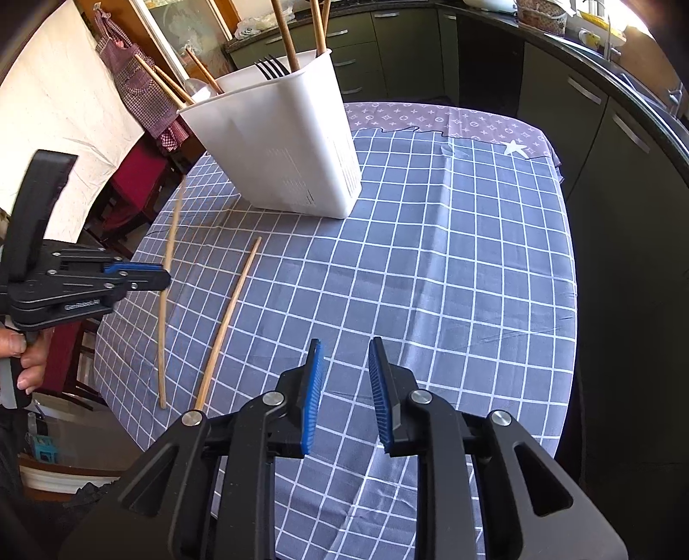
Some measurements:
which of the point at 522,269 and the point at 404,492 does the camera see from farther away the point at 522,269
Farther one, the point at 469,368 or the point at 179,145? the point at 179,145
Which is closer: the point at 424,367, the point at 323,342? the point at 424,367
